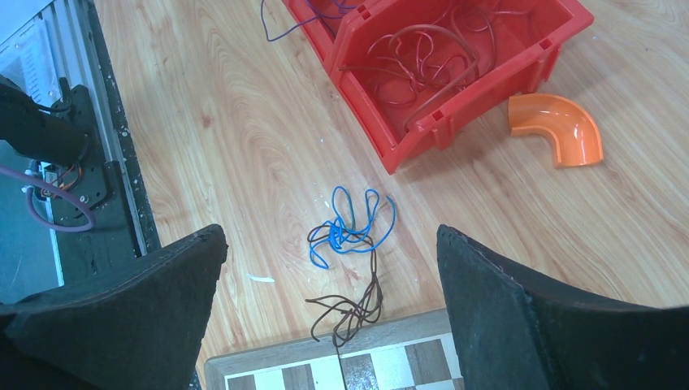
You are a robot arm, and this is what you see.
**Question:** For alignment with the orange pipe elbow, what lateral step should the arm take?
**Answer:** Something like 179 mm to the right.

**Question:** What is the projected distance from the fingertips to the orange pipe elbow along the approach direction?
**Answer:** Looks like 161 mm.

